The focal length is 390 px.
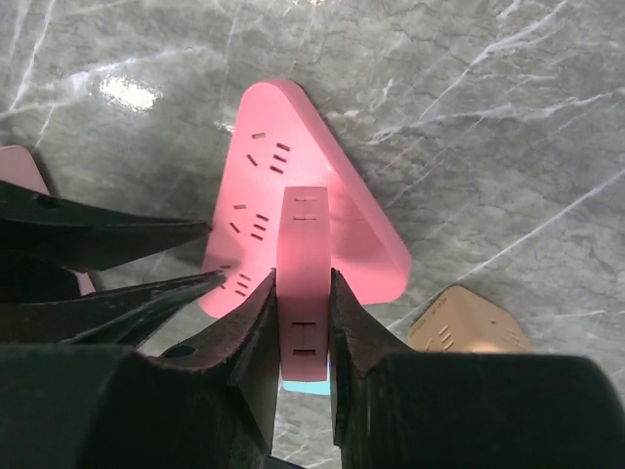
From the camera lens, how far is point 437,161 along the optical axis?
227 millimetres

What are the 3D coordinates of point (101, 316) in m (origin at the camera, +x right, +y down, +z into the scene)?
(-0.093, 0.035, 0.161)

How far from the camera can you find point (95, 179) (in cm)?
25.0

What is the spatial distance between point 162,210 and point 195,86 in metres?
0.09

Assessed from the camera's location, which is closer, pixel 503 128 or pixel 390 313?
pixel 503 128

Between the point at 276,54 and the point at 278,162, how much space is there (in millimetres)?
63

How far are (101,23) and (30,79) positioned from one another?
0.06 m

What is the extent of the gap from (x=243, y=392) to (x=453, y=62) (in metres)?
0.20

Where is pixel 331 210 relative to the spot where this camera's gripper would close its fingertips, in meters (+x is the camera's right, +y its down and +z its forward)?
(0.012, -0.030, 0.050)

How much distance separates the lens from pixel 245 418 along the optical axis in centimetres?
7.8

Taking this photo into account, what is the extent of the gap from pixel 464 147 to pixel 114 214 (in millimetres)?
191

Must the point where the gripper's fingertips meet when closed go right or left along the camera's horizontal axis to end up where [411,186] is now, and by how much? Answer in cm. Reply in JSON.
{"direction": "right", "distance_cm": 6.2}

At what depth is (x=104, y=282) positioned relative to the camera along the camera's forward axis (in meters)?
0.29

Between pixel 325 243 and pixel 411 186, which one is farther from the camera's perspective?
pixel 411 186

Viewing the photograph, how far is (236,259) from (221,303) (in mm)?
36

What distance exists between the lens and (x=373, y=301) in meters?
0.22

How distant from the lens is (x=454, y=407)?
0.03 m

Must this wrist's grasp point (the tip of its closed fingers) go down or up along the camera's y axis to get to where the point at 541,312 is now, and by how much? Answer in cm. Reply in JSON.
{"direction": "down", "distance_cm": 3.7}

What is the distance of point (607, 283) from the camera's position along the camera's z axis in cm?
25.2

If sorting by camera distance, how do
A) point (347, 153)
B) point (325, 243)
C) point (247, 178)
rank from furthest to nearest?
1. point (347, 153)
2. point (247, 178)
3. point (325, 243)

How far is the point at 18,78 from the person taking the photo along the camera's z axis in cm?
22.6

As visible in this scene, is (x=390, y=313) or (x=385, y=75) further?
(x=390, y=313)

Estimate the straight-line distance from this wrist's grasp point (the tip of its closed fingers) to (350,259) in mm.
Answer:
63

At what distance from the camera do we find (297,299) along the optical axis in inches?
4.85

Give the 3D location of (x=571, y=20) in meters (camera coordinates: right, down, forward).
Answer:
(0.126, -0.106, 0.190)

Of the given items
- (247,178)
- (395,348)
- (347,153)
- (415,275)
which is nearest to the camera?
(395,348)

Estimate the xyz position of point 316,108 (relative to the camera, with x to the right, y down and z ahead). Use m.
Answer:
(-0.002, -0.070, 0.220)
